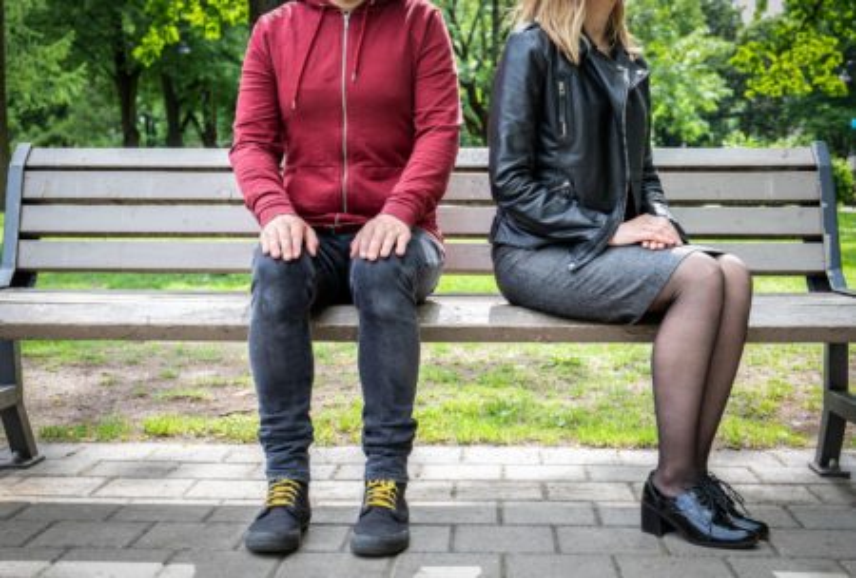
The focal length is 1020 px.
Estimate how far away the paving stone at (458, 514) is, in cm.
330.7
